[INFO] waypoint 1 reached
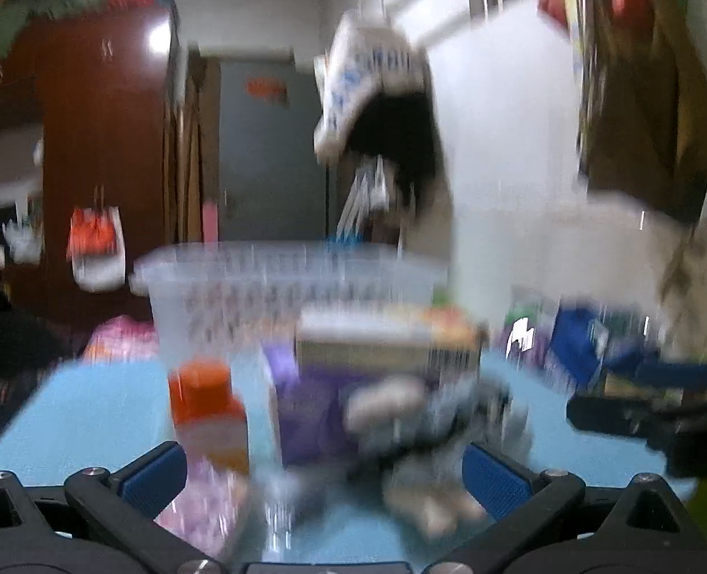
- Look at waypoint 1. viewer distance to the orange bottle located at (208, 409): 23.9 centimeters.
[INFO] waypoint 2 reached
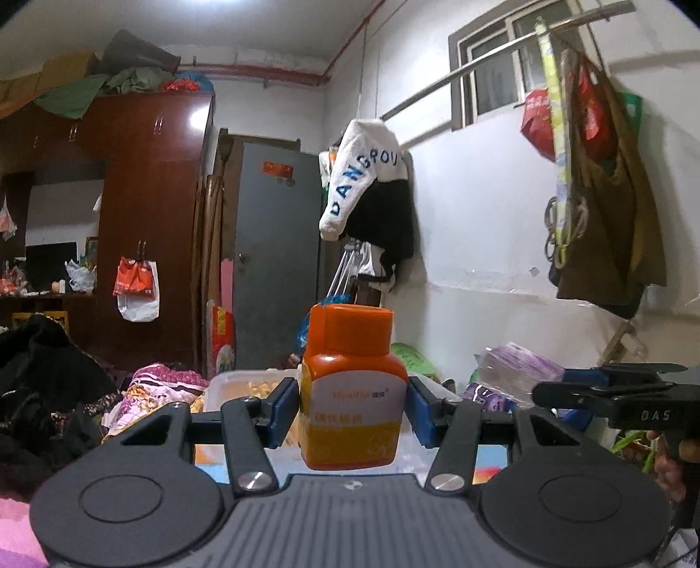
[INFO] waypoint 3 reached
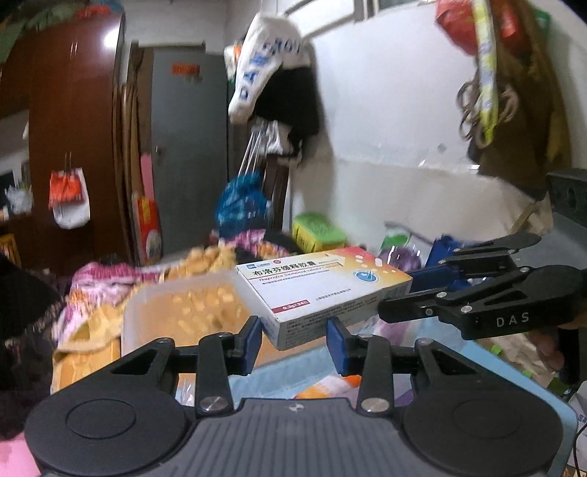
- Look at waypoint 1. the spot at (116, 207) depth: 220.1 centimeters.
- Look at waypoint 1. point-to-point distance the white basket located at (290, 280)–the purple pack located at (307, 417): 11.4 centimeters.
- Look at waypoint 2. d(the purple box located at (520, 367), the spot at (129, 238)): 250.2 centimeters.
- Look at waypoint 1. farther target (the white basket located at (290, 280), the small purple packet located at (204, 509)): The white basket.
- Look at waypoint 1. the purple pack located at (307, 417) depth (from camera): 26.8 centimeters.
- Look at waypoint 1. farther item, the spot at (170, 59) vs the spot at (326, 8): The spot at (326, 8).
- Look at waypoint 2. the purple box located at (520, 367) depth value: 21.9 centimeters.
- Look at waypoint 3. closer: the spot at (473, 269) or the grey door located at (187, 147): The spot at (473, 269).
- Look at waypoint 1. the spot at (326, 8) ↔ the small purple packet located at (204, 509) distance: 337.9 centimeters.
